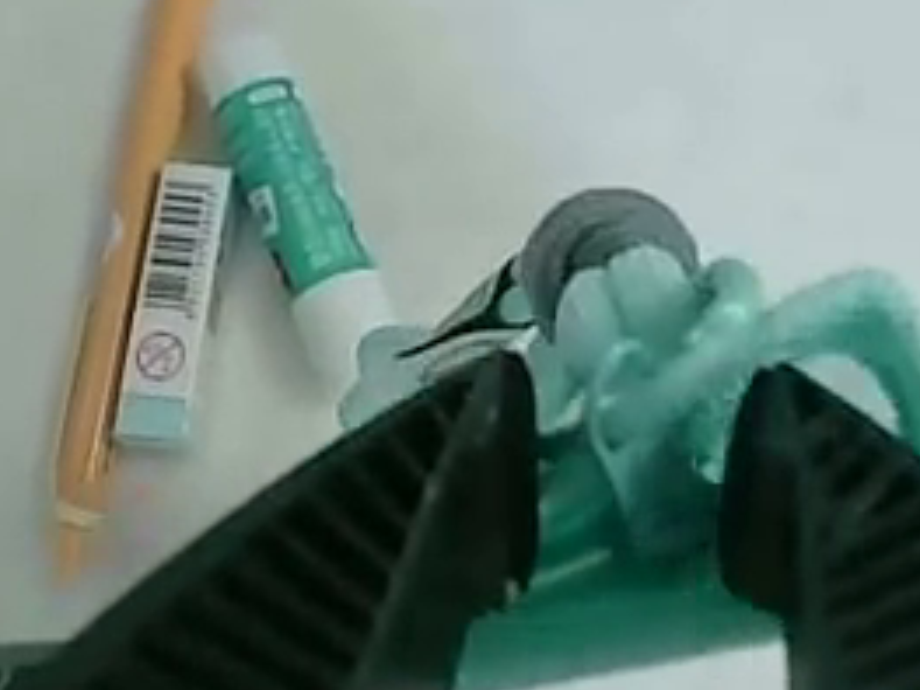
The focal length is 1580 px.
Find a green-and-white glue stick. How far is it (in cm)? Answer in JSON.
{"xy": [271, 138], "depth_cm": 34.4}
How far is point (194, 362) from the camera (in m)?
0.330
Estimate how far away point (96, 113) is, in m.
0.357
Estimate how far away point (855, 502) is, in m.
0.115
